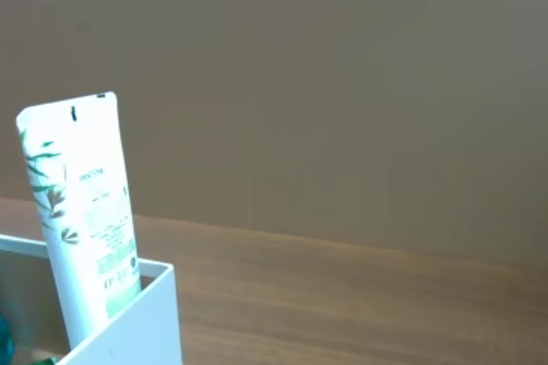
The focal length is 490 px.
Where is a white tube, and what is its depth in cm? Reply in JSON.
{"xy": [68, 128], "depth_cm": 25.4}
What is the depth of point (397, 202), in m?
0.60
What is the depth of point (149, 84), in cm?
59.2
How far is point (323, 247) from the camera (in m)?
0.61
